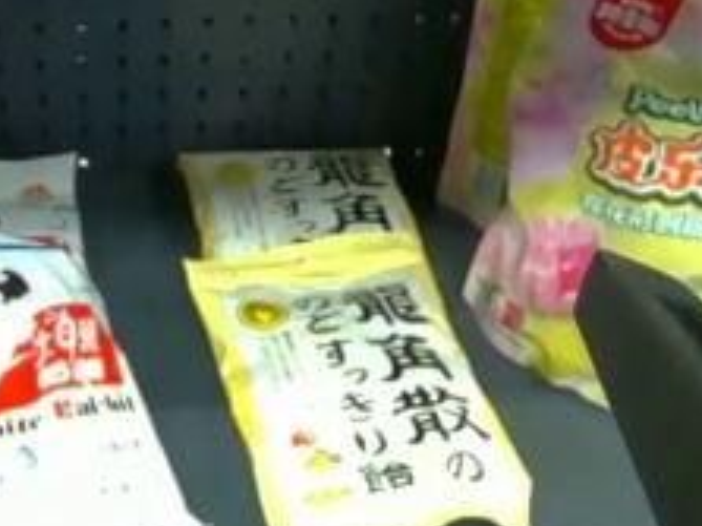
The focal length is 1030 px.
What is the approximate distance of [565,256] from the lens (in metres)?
0.54

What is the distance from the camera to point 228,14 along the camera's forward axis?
590 mm

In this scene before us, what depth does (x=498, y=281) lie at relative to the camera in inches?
22.71

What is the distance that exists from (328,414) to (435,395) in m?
0.05

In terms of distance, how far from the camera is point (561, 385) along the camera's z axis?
57.3 cm

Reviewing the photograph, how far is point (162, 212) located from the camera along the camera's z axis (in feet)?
1.99

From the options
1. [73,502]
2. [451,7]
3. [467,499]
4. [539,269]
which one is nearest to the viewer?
[73,502]

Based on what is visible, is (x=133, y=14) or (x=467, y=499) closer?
(x=467, y=499)

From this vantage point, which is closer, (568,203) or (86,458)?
(86,458)

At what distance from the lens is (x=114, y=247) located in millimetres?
579

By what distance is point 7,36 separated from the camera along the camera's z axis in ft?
1.84

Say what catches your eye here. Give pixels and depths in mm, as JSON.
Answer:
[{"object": "pink-green pouch", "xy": [668, 89], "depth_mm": 506}, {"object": "white candy bag", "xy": [4, 373], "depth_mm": 446}]

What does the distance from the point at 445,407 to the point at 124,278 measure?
0.18 meters

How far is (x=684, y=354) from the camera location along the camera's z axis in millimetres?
121

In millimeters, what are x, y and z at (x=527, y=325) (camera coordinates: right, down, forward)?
(86, 34, 565)

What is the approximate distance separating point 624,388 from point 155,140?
53.0cm

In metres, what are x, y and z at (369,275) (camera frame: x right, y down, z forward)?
(0.007, 0.008, 0.577)

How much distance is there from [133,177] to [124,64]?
0.07 meters
